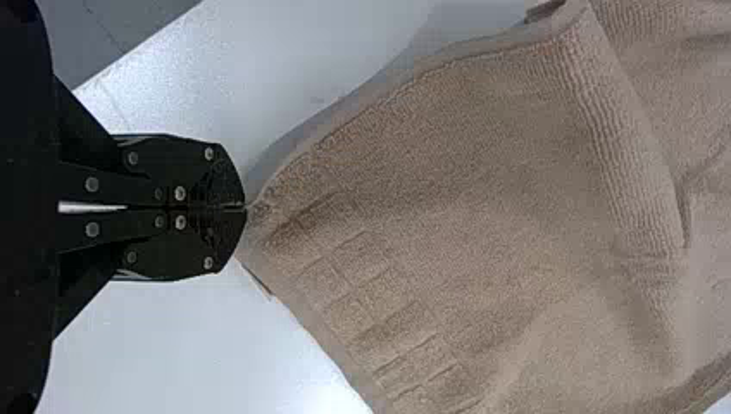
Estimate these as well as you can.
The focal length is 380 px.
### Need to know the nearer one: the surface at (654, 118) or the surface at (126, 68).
the surface at (126, 68)

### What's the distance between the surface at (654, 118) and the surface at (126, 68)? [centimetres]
about 32.2 cm

